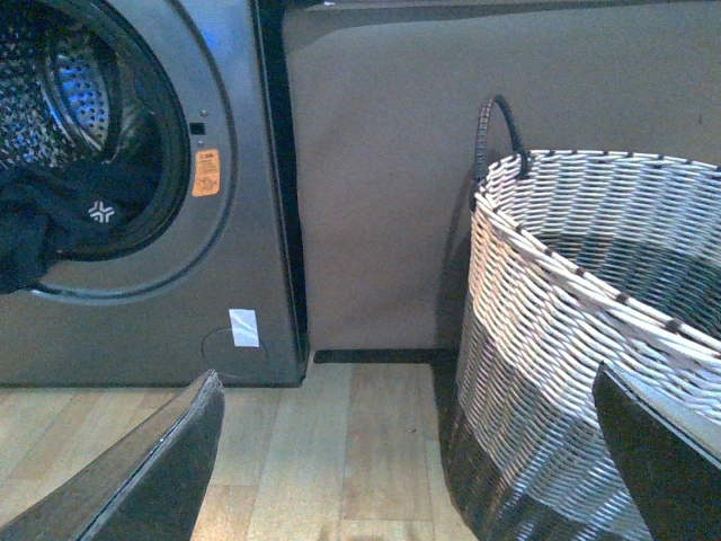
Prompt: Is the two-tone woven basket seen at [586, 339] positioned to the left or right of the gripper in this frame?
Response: right

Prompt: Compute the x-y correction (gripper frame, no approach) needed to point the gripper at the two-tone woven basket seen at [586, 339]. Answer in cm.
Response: right: 16.5 centimetres / down: 14.5 centimetres

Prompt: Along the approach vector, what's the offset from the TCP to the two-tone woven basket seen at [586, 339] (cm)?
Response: 19.8 centimetres

